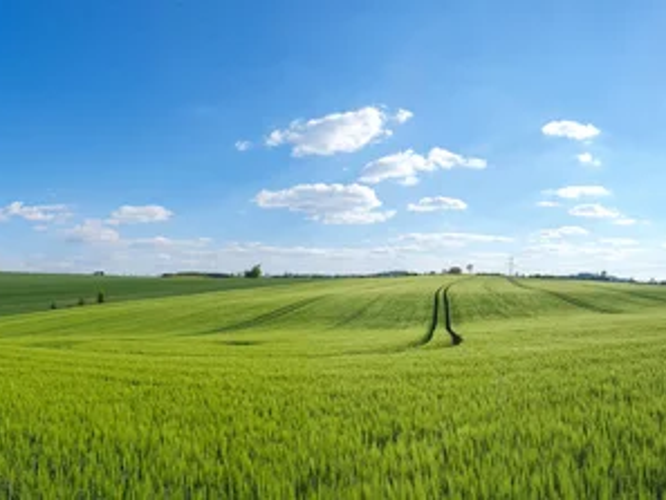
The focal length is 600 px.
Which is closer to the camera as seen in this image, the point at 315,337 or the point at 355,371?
the point at 355,371

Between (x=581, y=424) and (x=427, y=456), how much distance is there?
1.98 meters

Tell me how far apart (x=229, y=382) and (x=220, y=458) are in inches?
232

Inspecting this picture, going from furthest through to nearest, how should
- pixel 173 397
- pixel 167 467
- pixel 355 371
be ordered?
pixel 355 371
pixel 173 397
pixel 167 467

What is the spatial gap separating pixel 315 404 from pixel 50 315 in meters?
76.8

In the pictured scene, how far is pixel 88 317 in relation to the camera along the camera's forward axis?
7010cm

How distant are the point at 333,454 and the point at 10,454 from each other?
3.09 meters

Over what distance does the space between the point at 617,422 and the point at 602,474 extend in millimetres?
1736

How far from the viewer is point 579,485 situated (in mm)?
3934

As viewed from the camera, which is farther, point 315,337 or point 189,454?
point 315,337

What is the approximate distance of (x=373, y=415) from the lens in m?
6.95

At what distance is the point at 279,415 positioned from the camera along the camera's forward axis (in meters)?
7.33

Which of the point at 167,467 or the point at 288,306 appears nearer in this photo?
the point at 167,467

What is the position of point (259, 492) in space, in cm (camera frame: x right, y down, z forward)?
(-49, 168, 431)

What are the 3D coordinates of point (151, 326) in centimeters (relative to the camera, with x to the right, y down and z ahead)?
(-1662, 721, 5994)

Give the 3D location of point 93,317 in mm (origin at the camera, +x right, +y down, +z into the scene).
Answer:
(-25335, 7323, 69891)

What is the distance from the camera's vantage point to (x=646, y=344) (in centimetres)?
1732

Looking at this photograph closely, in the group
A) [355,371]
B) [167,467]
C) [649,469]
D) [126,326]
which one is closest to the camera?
[649,469]

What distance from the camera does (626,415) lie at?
20.2ft

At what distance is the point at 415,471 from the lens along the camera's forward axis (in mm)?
4563

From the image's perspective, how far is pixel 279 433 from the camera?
6188 millimetres

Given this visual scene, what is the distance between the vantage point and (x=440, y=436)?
5.85 meters

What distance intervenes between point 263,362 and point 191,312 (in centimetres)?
5224
